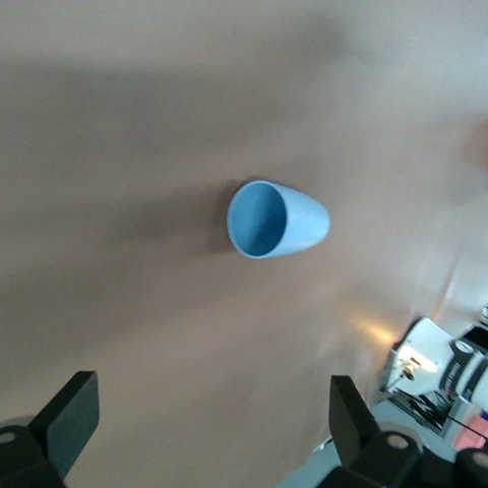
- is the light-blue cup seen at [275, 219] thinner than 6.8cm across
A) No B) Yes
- A)
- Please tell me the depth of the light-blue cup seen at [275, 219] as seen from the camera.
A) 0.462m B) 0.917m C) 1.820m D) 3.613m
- A)
